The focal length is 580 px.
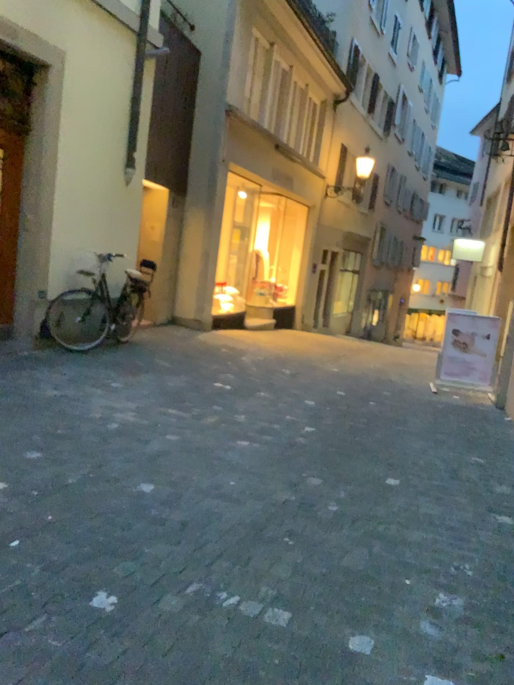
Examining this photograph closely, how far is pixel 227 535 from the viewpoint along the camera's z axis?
8.82 feet

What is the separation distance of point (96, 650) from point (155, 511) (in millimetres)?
1021

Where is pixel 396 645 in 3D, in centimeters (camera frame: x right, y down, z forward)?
(50, 109, 203)

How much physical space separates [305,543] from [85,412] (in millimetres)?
2215

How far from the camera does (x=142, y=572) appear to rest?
2314 mm

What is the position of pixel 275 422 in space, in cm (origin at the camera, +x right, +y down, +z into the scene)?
(16, 71, 465)

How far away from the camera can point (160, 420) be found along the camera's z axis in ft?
14.3

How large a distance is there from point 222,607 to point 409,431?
309 centimetres

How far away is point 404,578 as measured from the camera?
247 centimetres

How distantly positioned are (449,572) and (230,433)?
202 cm

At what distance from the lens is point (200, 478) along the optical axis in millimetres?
3336

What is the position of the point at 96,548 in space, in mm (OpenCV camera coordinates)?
(-685, 916, 2467)

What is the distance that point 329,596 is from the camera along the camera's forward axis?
89.6 inches

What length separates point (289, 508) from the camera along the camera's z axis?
3059 millimetres

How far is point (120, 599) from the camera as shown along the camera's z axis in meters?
2.13

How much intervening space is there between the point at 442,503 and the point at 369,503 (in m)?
0.46

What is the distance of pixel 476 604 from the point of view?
2334 millimetres
